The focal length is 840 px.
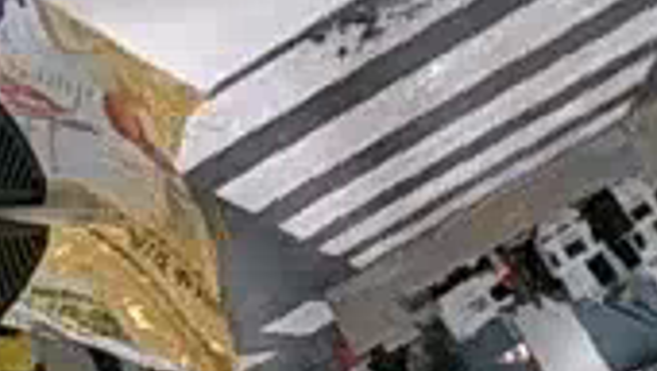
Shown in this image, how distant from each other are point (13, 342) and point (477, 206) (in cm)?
472.8

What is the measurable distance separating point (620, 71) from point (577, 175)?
8.454ft

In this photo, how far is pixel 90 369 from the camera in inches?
97.66

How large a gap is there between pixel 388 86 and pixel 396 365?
11770 millimetres

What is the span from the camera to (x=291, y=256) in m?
4.843

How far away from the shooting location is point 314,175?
3.629 metres

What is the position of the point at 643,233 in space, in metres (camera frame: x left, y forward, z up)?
(-3.489, 9.391, -0.543)

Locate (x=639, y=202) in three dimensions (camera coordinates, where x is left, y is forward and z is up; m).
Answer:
(-3.166, 8.634, -0.183)

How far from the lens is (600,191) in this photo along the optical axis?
8868 mm

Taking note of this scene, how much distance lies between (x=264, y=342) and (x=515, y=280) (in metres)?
3.204

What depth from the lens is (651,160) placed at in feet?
20.924

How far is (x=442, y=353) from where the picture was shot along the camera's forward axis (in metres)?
14.227

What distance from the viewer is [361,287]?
6.744 metres

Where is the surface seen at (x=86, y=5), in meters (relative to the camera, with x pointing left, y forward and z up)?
(0.117, 0.405, 0.087)

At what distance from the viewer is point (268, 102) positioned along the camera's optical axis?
2.650 meters

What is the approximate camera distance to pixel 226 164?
2.966 metres
